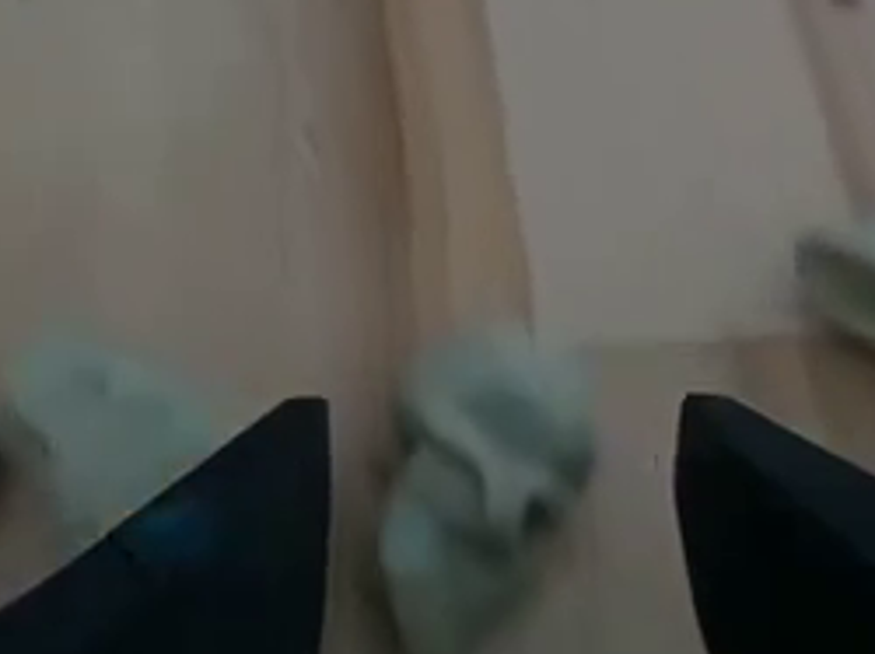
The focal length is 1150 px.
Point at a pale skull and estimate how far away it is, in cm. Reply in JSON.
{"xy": [474, 494], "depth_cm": 10.5}
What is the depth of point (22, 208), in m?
0.139
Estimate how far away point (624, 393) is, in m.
0.129
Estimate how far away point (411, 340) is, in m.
0.131
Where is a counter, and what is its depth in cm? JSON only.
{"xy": [138, 5], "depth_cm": 15.8}
